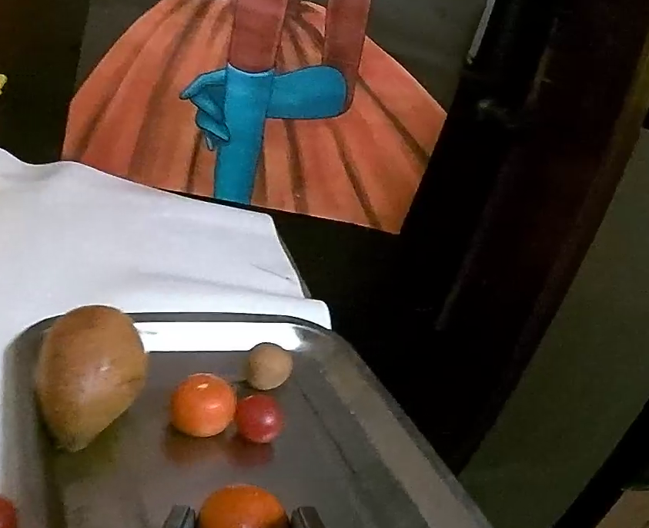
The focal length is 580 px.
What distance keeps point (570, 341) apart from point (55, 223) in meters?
0.696

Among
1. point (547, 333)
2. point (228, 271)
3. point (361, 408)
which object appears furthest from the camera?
point (547, 333)

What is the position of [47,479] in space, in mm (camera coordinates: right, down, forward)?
(-114, 86, 203)

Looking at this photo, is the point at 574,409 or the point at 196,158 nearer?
the point at 574,409

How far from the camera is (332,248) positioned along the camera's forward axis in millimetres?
1019

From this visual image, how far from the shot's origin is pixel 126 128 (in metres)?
0.804

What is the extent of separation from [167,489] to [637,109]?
80.0 cm

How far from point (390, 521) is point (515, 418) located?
683 millimetres

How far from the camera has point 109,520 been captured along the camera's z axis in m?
0.201

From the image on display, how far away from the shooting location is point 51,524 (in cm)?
18.2

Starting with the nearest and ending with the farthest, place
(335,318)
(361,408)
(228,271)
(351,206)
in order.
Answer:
1. (361,408)
2. (228,271)
3. (351,206)
4. (335,318)

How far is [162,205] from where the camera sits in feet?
1.825

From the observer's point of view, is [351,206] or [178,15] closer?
[178,15]

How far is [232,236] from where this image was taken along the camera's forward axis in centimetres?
53.6

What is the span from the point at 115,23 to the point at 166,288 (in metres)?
0.526

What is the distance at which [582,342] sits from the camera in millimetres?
766

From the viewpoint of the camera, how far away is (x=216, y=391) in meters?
0.267

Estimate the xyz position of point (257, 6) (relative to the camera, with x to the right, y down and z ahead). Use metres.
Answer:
(-0.085, -0.386, 0.786)

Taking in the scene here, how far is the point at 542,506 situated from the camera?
0.763 metres

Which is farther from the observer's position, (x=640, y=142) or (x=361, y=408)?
(x=640, y=142)

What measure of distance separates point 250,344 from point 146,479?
0.137 m

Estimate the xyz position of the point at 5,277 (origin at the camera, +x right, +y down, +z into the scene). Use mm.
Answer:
(-216, 1, 349)

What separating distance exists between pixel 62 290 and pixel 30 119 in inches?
20.39
